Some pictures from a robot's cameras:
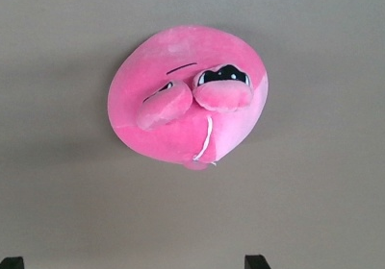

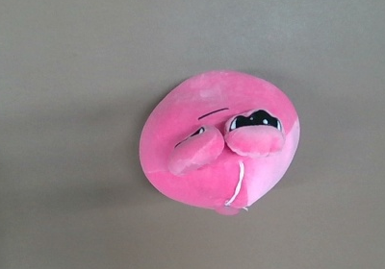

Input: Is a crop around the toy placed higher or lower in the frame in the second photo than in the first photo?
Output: lower
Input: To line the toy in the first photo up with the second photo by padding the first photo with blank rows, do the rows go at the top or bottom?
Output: top
